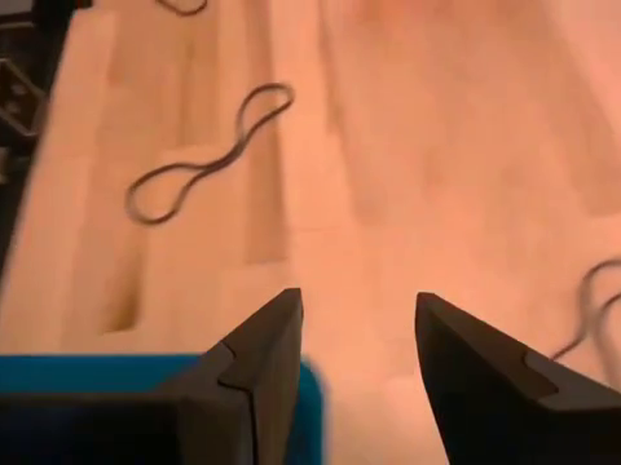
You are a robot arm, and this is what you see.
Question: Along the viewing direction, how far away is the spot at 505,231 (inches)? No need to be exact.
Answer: 10 in

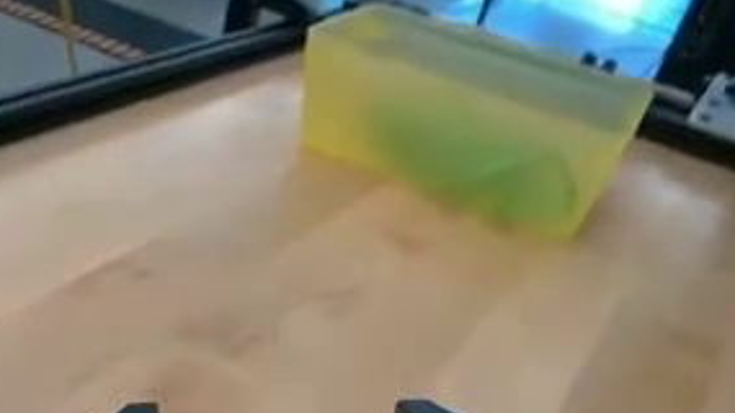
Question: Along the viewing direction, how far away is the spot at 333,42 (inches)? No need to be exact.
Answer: 19 in

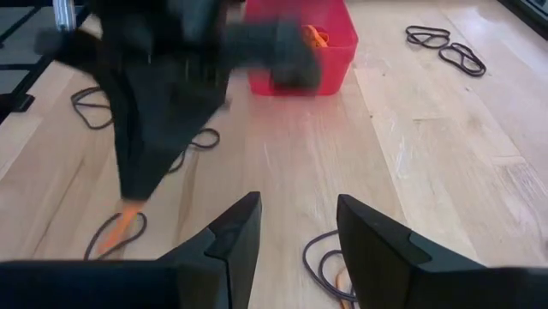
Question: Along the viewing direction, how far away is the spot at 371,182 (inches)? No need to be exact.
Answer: 10 in

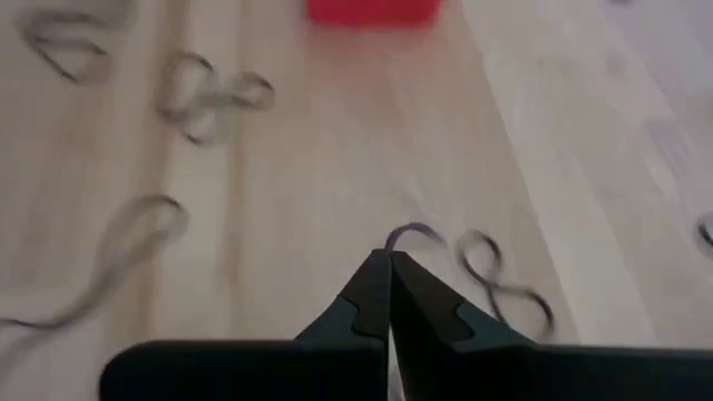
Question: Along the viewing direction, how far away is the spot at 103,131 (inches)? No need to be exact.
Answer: 10 in

